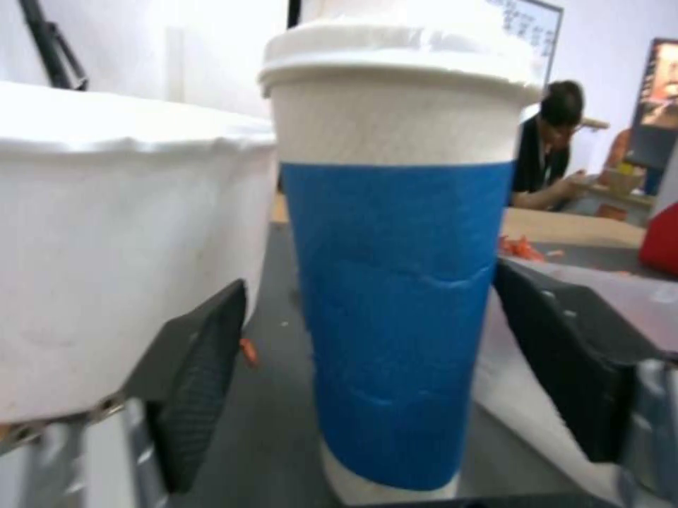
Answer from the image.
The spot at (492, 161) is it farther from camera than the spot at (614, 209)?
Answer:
no
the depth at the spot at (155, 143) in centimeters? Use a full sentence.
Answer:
From the lens, the spot at (155, 143) is about 10.6 centimeters away.
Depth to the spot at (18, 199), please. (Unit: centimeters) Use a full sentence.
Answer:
The spot at (18, 199) has a depth from the camera of 9.5 centimeters.
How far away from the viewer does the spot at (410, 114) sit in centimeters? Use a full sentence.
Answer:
The distance from the camera to the spot at (410, 114) is 7.7 centimeters.
